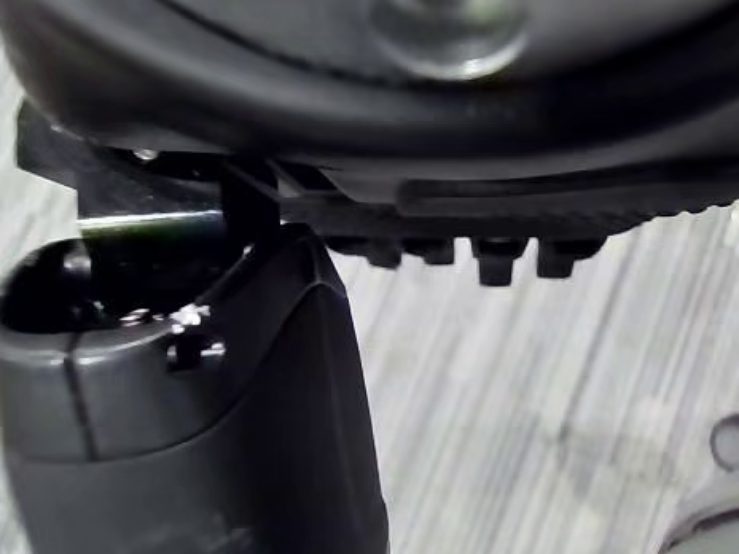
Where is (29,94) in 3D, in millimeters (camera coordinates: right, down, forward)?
(-36, -19, 56)

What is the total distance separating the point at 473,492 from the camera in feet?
1.85

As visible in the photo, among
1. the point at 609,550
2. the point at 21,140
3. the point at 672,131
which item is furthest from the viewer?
the point at 609,550

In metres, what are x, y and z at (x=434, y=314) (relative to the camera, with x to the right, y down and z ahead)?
(0.084, 0.049, 0.614)

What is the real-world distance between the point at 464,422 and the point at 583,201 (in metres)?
0.56

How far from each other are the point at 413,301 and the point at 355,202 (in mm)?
563

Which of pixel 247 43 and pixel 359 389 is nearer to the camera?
pixel 247 43

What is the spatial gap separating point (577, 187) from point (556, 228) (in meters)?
0.02

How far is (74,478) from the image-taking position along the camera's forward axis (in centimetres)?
5.2

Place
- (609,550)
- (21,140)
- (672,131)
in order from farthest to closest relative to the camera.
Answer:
(609,550), (21,140), (672,131)

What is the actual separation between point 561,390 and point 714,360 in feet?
0.55

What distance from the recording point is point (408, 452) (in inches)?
23.77

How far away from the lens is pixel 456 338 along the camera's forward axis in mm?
597

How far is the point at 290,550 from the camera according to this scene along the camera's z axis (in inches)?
2.32

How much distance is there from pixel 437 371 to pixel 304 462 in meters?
0.56

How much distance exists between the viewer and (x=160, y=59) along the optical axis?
4.7 centimetres

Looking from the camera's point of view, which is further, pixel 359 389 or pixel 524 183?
pixel 359 389

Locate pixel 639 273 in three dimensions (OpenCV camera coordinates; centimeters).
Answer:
(31.6, -0.5, 53.7)

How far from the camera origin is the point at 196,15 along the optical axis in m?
0.05

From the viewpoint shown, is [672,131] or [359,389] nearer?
[672,131]

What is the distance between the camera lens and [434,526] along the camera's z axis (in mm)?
575

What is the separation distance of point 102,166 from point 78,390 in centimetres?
2.7

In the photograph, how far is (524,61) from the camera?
0.04 meters
